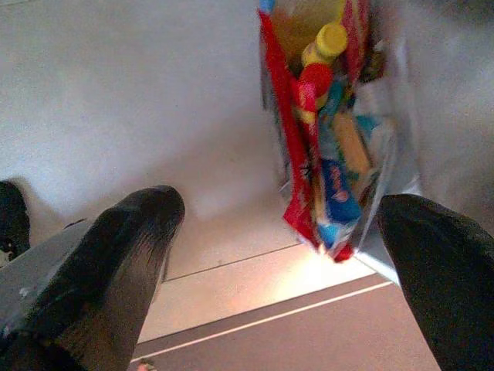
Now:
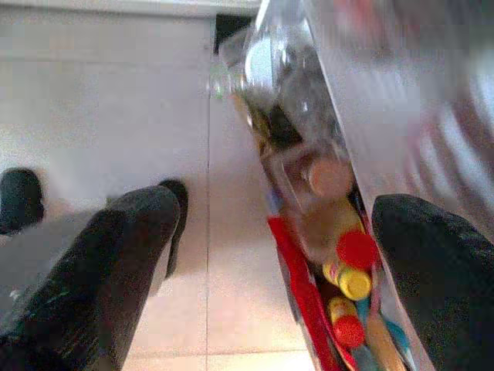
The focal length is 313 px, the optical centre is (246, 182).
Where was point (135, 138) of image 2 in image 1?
[191, 40]
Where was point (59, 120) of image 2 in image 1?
[113, 41]
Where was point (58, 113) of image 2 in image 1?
[110, 34]
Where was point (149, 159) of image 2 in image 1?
[210, 58]
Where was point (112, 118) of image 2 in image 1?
[164, 26]
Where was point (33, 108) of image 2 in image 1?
[86, 36]
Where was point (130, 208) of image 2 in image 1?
on the gripper
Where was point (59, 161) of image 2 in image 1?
[124, 82]
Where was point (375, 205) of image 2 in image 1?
on the gripper
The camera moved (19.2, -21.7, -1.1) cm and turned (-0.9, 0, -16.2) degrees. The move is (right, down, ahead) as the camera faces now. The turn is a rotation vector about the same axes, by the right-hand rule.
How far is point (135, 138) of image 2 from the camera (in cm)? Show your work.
Match in image 1: (191, 40)
Lens distortion: small
Without the rotation = (191, 40) rotated by (0.9, 0, 16.2) degrees = (233, 24)
Disparity in y = 24 - 138 = -114 px
Pixels from centre = 24 - 182 = -158 px
Depth = (focal length * move down - pixels from centre * move ahead) / disparity = (313 * (-21.7) - (-158) * (-1.1)) / (-114) = (-6792.1 - 173.8) / (-114) = -6965.9 / (-114) = 61.1 cm
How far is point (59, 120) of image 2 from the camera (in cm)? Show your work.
Match in image 1: (113, 41)
Lens distortion: small
Without the rotation = (113, 41) rotated by (0.9, 0, 16.2) degrees = (158, 3)
Disparity in y = 3 - 120 = -117 px
Pixels from centre = 3 - 182 = -179 px
Depth = (focal length * move down - pixels from centre * move ahead) / disparity = (313 * (-21.7) - (-179) * (-1.1)) / (-117) = (-6792.1 - 196.9) / (-117) = -6989 / (-117) = 59.7 cm
